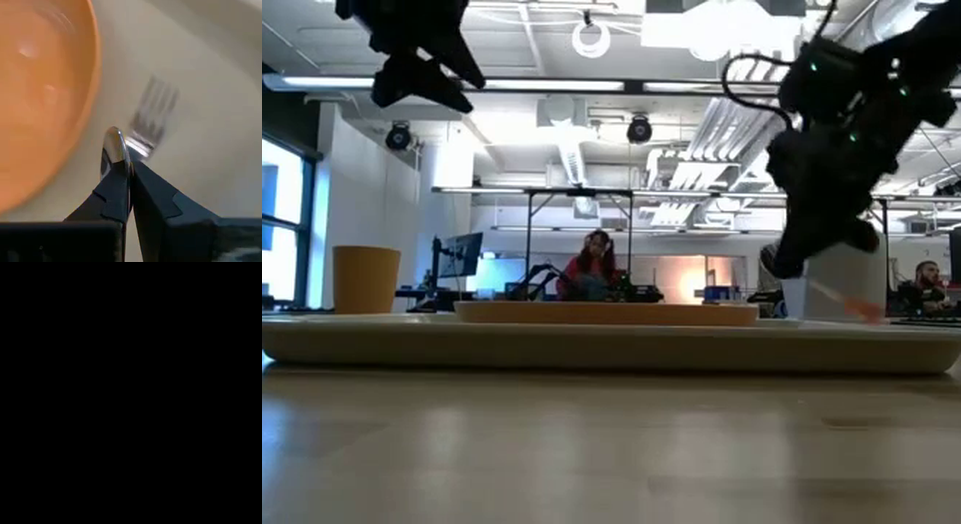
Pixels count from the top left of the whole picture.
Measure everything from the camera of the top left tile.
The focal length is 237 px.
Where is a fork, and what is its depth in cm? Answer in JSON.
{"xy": [153, 120], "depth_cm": 18.6}
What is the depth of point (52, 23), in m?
0.230
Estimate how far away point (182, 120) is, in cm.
17.8
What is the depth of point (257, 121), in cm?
16.0
